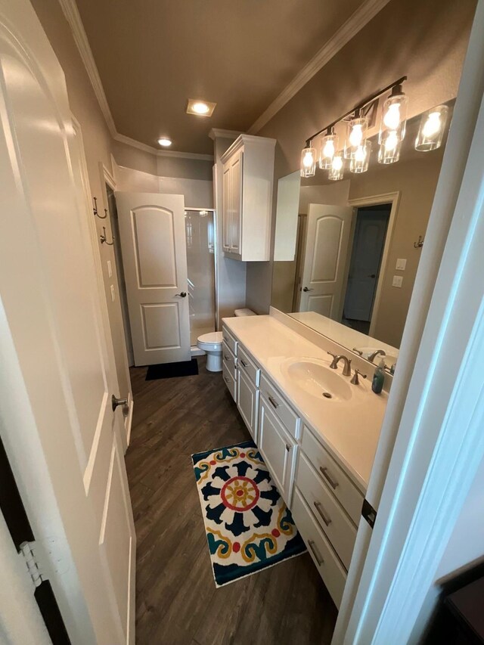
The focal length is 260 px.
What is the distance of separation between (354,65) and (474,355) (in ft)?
5.54

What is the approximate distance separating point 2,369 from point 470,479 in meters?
0.83

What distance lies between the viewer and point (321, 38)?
1.43 m

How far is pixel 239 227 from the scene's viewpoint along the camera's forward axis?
7.85ft

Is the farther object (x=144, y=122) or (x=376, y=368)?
(x=144, y=122)

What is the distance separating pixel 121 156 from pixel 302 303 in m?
2.69

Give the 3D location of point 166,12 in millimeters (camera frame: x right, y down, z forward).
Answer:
(-384, -1582, 1313)

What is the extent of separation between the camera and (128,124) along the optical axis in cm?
255

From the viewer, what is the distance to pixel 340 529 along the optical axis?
95 centimetres

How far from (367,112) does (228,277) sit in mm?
2122

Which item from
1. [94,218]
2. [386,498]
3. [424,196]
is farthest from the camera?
[94,218]

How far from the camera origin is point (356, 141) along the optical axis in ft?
4.28

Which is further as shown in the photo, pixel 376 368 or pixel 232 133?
pixel 232 133

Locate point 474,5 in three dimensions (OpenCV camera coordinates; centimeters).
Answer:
(77, -105, 86)

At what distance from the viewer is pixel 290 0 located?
4.00 ft

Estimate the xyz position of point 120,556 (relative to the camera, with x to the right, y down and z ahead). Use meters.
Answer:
(-0.43, 0.84, 0.92)

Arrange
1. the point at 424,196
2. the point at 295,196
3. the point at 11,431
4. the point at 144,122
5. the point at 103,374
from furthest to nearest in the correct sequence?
the point at 144,122, the point at 295,196, the point at 424,196, the point at 103,374, the point at 11,431

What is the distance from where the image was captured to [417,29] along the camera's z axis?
1.02m

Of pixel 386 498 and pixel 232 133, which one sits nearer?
pixel 386 498

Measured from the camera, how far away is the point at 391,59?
114cm

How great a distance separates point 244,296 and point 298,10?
2377 millimetres

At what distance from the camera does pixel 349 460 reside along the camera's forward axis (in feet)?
2.94

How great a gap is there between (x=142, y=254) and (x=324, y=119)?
2198mm
